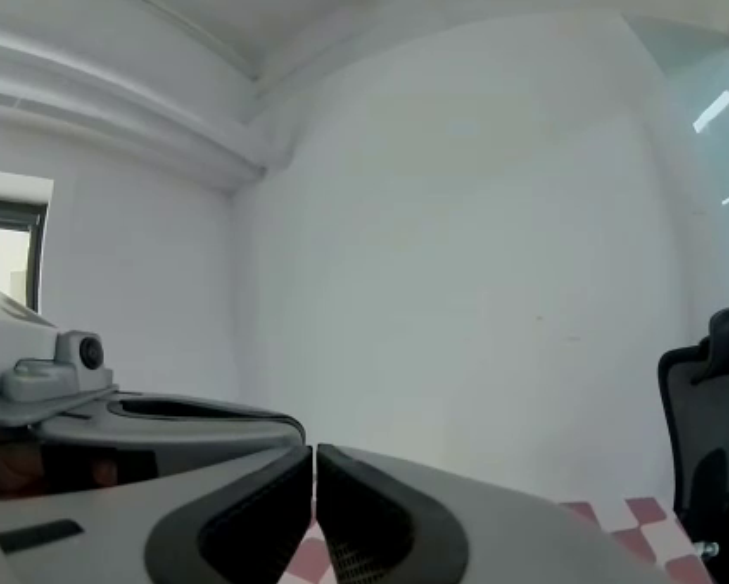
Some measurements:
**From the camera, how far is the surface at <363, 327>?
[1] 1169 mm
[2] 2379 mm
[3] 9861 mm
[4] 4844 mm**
1

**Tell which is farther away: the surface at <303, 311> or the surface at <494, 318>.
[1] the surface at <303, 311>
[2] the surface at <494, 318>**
1

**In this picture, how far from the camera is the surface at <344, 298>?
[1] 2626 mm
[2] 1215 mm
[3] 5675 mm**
2

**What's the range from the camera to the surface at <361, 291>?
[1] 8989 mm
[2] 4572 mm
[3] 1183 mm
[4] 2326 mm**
3

